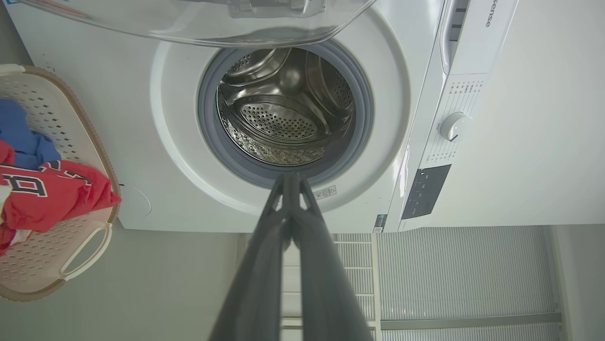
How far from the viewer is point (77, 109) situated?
1.225ft

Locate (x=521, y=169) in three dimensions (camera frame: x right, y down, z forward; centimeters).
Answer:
(54.7, 1.2, 55.3)

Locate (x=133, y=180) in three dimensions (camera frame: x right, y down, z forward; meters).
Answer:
(-0.389, 0.036, 0.535)

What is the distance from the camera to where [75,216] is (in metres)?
0.41

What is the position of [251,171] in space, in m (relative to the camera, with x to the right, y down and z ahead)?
(-0.115, 0.016, 0.547)

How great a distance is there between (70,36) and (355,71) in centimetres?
49.2

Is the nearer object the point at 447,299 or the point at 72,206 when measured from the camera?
the point at 72,206

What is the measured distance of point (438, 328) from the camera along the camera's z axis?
2.15 meters

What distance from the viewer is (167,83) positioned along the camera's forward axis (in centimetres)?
42.9

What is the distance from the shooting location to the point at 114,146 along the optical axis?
48.5cm

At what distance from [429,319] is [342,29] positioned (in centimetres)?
273.3

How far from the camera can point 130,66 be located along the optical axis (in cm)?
39.7

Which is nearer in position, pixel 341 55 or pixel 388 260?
pixel 341 55

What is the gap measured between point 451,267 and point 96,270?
2624mm

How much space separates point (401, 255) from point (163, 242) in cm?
214.0

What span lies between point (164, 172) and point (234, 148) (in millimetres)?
165

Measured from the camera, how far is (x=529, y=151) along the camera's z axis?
0.52 meters

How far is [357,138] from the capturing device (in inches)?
19.04

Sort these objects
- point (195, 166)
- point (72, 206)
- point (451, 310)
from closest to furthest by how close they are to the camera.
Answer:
point (72, 206) < point (195, 166) < point (451, 310)

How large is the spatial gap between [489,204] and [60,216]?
945 mm

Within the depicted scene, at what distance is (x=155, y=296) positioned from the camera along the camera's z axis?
0.80m

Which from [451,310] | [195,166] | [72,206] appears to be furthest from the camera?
[451,310]

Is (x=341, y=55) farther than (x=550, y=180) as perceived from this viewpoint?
No
